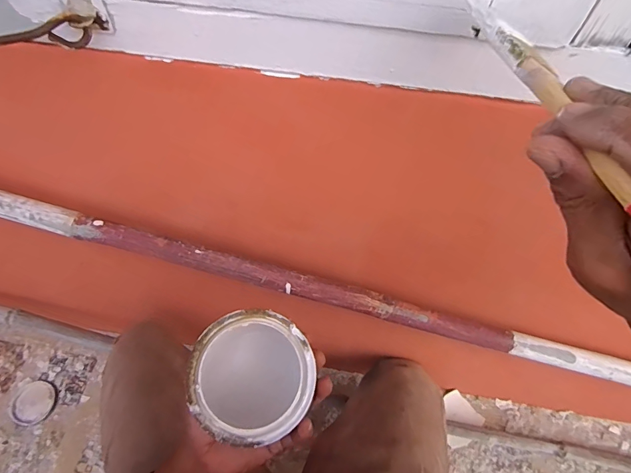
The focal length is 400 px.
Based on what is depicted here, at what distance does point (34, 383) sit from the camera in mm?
872

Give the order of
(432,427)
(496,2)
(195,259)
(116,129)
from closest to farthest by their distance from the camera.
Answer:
(496,2)
(195,259)
(432,427)
(116,129)

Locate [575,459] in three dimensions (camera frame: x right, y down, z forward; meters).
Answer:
(0.534, 0.460, 0.845)

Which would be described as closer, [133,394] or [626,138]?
[626,138]

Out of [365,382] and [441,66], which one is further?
[365,382]

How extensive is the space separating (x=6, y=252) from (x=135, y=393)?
96.7cm

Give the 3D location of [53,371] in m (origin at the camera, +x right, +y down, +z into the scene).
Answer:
(-0.599, 0.308, 0.892)

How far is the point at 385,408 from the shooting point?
0.677m

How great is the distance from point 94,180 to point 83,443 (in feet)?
1.798

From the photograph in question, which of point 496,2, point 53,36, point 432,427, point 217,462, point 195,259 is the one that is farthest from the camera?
point 432,427

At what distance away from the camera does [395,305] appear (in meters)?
0.543

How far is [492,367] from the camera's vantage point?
3.244 feet

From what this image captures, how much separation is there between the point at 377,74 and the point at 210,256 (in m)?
0.298

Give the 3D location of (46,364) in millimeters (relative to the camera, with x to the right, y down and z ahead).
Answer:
(-616, 294, 895)

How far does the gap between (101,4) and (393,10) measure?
0.211m

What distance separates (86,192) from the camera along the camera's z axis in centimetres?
81.0

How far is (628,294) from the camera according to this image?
0.185m

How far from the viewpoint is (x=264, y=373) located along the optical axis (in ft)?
1.348

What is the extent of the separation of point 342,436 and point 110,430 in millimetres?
361

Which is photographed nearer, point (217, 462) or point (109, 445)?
point (217, 462)

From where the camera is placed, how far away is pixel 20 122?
0.630 m

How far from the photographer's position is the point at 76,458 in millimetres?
802

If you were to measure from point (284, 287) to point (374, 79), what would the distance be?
0.945 ft
